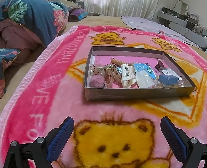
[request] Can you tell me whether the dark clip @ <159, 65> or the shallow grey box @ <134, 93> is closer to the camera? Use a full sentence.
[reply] For the dark clip @ <159, 65> versus the shallow grey box @ <134, 93>, closer to the camera is the shallow grey box.
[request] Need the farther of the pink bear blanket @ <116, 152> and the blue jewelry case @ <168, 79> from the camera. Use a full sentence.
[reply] Depth comparison of the pink bear blanket @ <116, 152> and the blue jewelry case @ <168, 79>: the farther is the blue jewelry case.
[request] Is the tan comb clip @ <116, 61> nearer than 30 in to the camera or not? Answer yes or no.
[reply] yes
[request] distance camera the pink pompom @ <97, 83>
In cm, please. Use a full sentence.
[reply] In this image, the depth of the pink pompom @ <97, 83> is roughly 22.6 cm.
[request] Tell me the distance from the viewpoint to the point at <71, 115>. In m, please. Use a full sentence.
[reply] The point at <71, 115> lies at roughly 0.203 m from the camera.
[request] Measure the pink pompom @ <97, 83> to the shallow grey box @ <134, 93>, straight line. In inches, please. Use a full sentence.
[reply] The distance separating the pink pompom @ <97, 83> and the shallow grey box @ <134, 93> is roughly 3.2 in.
